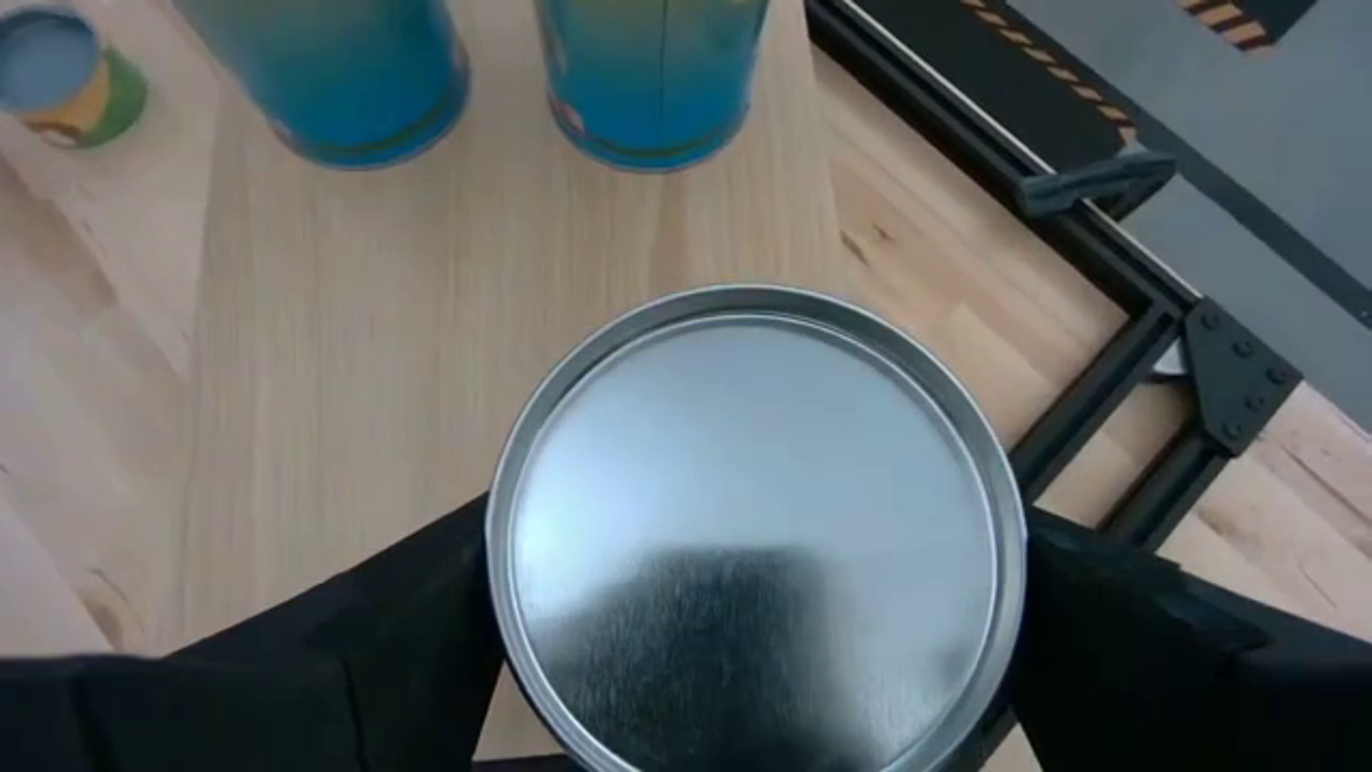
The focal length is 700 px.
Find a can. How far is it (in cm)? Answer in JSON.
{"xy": [755, 528], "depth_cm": 9.3}
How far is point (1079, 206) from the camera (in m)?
0.37
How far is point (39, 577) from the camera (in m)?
0.32
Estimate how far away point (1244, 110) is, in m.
1.40
